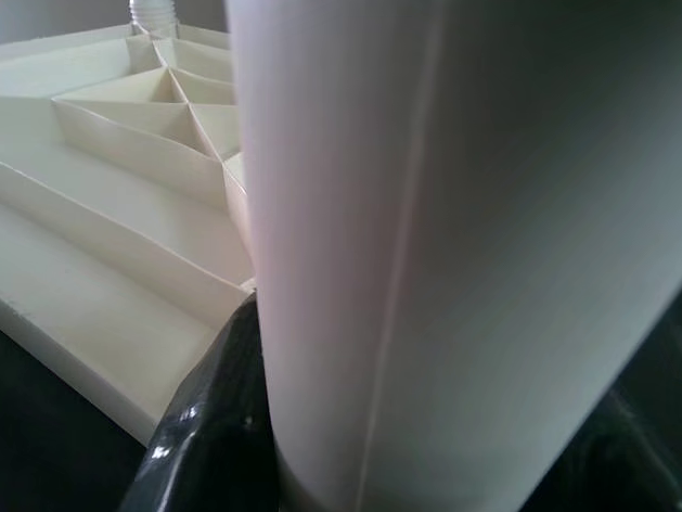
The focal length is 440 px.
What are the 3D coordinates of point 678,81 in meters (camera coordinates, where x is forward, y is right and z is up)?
(0.036, 0.028, 0.014)

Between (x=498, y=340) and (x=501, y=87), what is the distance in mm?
27

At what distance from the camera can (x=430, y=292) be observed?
0.045 metres

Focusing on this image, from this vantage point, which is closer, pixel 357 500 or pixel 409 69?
pixel 409 69

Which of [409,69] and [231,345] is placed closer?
[409,69]

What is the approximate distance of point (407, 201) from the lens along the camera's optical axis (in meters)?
0.041

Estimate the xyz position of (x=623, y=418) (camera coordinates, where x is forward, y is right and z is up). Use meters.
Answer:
(0.058, 0.037, -0.021)

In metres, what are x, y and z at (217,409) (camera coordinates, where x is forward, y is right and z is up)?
(0.057, -0.016, -0.020)

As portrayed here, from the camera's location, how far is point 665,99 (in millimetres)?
37

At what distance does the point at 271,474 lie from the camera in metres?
0.061

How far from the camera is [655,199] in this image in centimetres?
4.1

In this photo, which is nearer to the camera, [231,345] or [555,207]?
[555,207]

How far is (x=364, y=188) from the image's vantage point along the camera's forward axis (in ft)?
0.138

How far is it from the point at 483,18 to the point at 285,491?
63mm

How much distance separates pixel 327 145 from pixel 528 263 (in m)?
0.023

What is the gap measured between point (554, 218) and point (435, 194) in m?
0.011

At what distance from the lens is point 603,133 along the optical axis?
0.122ft

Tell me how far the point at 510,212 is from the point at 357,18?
22 millimetres

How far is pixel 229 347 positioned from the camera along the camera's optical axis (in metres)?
0.064

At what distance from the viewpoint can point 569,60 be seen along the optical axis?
34mm

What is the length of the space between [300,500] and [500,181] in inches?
2.00
